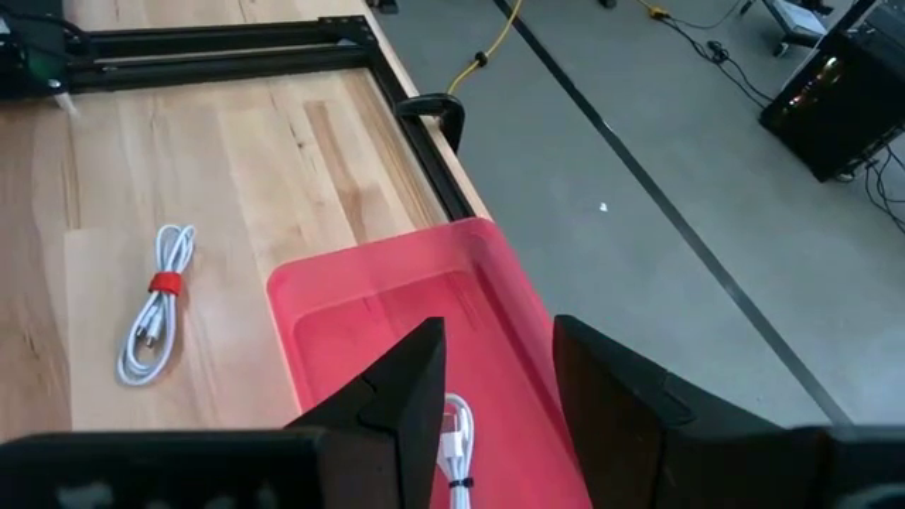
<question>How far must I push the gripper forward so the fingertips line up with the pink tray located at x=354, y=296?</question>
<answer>0.262 metres</answer>
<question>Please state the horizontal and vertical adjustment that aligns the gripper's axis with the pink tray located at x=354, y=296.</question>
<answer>0.101 metres left, 0.115 metres down</answer>
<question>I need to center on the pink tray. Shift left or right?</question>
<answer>left</answer>
